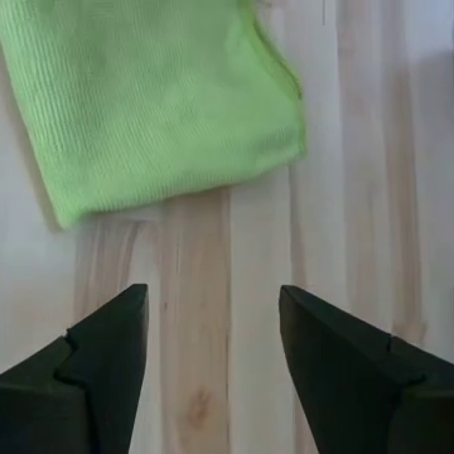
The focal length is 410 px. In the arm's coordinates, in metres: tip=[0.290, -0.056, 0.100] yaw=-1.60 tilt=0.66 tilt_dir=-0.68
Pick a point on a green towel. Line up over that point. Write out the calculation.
Green towel: pixel (155, 86)
Spot straight below the gripper: (112, 300)
Error right in the image ≈ 0.016 m
Error up in the image ≈ 0.108 m
Image right, in the arm's axes = (cos(yaw), sin(yaw)) = (cos(-1.60), sin(-1.60)) = (-0.029, -1.000)
Image up, in the arm's axes = (-sin(yaw), cos(yaw)) = (1.000, -0.029)
Move = error right * image right + error up * image up = 0.016 * (-0.029, -1.000) + 0.108 * (1.000, -0.029) = (0.108, -0.019) m
Target = tip + move = (0.290, -0.056) + (0.108, -0.019) = (0.398, -0.075) m
Distance to move = sqrt(0.108^2 + (-0.019)^2) = 0.110 m
Lined up before moving (within 0.02 m)? 0.110 >= 0.02, so no
